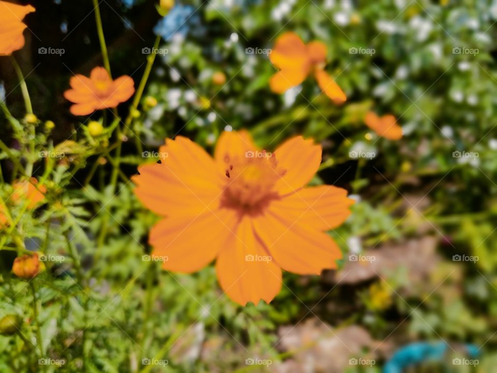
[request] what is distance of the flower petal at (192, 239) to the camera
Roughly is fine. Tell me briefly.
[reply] Estimated at 167 millimetres.
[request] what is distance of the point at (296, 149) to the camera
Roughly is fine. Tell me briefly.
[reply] Estimated at 180 millimetres.
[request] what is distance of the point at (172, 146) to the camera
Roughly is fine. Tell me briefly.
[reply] Estimated at 170 millimetres.
